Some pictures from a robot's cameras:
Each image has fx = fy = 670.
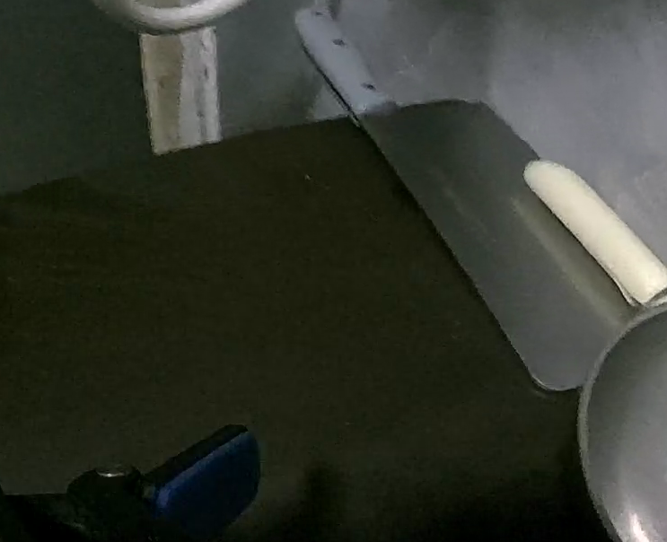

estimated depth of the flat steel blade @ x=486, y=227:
0.288 m.
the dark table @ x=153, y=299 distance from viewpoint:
0.262 m.
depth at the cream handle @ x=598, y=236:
0.272 m.
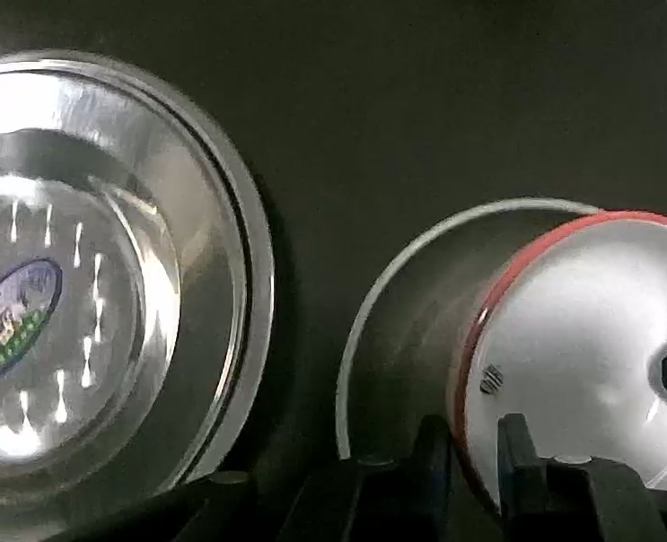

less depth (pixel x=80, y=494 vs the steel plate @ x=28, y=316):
Pixel x=80, y=494.
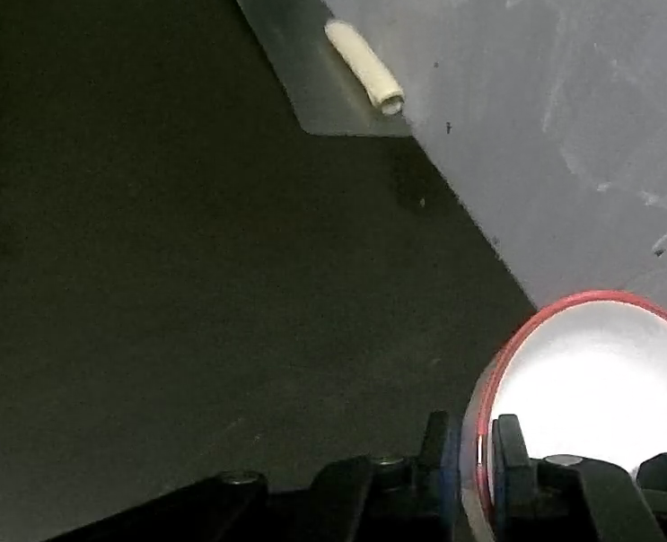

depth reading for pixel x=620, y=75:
0.296 m.
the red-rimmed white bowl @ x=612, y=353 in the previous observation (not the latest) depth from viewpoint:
0.174 m.
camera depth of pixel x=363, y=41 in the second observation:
0.265 m.
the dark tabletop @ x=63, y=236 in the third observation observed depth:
0.323 m.
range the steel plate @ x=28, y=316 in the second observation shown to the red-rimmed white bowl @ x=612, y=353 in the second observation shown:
0.176 m.
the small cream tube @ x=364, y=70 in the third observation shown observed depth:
0.452 m.
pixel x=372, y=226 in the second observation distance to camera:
0.234 m.
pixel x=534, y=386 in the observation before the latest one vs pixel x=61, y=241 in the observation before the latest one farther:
Pixel x=61, y=241 in the observation before the latest one.
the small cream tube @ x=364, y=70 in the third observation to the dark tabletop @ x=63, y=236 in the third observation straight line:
0.236 m.
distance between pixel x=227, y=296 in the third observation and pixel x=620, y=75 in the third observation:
0.219 m.
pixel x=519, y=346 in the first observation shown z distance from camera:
0.248 m.
